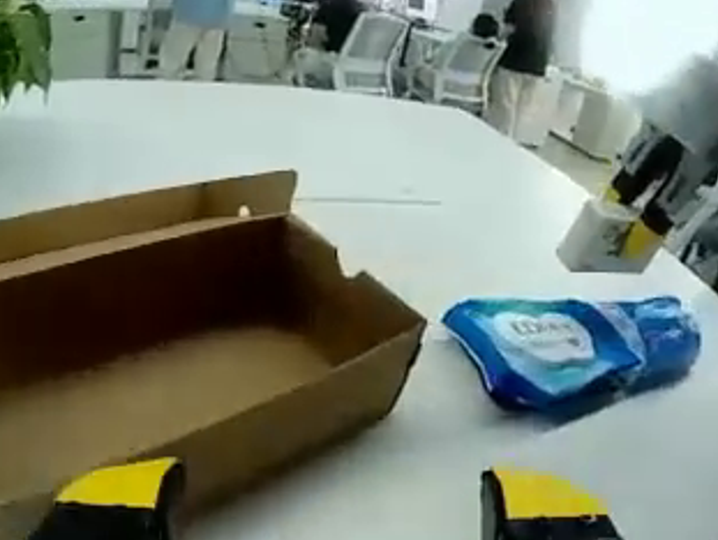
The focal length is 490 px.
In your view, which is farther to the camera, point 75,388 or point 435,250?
point 435,250

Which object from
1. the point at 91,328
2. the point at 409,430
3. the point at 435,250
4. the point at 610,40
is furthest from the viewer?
the point at 610,40

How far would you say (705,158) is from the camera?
322 mm

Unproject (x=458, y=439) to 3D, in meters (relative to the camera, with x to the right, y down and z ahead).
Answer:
(0.074, 0.127, 0.343)

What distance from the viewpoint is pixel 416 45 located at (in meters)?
3.40

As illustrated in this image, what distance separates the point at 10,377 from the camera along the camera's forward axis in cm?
27.4

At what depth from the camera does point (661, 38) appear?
3.64 metres

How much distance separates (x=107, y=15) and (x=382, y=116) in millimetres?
2490

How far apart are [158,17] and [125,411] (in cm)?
297.5

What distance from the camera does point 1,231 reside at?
13.90 inches

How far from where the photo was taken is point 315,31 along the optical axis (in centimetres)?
270.1

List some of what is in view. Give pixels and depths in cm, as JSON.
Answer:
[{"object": "brown cardboard shoe box", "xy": [151, 338], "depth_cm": 35.1}, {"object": "carton", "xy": [606, 241], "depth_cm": 39.7}]

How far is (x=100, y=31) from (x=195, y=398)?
3088 mm

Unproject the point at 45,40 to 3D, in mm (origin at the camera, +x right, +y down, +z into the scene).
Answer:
(-418, -304, 499)

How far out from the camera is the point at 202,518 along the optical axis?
0.815ft

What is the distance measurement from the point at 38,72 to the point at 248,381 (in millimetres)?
499

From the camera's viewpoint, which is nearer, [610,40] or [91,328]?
[91,328]

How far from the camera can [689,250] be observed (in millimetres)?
2214
